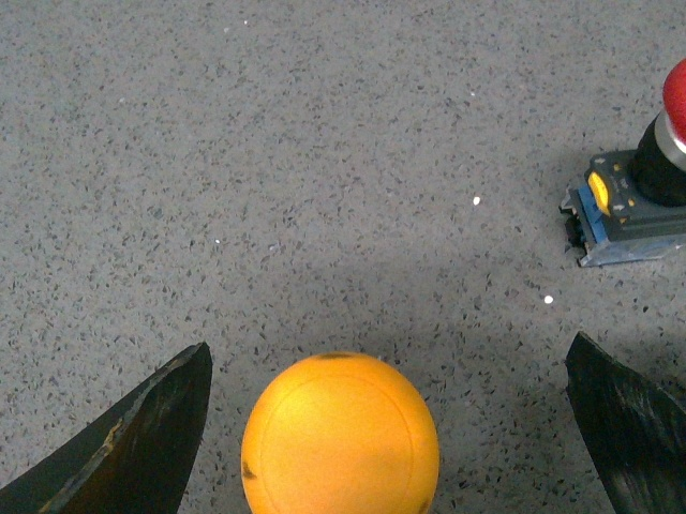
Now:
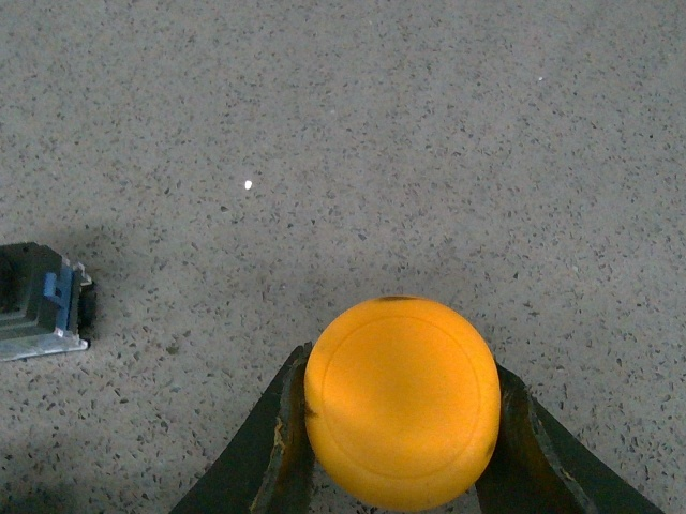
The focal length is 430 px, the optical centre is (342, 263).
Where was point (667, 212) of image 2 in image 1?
out of view
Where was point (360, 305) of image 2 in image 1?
moved
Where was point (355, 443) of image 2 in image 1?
moved
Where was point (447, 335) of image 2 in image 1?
moved
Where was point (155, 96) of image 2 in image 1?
[613, 48]
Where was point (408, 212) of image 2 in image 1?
out of view
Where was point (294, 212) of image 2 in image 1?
out of view
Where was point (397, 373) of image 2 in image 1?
moved
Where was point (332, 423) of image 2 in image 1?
moved
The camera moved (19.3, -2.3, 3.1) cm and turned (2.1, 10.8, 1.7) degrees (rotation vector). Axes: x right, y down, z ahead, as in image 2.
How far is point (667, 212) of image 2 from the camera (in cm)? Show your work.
Match in image 1: out of view, so can't triangulate
Depth by eye ~ 21.0 cm
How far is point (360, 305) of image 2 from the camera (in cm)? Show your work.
Match in image 1: it moved, so can't triangulate
Depth by eye ~ 8.8 cm
